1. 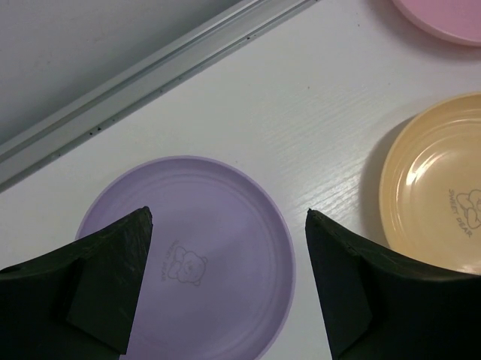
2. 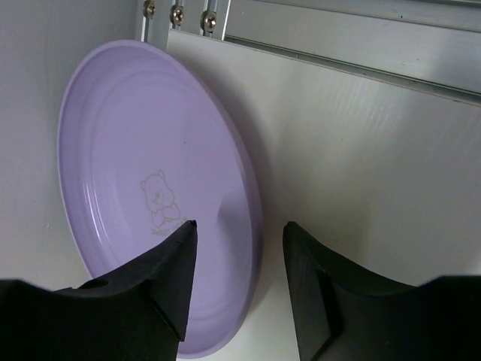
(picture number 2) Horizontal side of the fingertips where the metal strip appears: right
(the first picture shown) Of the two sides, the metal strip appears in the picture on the left.
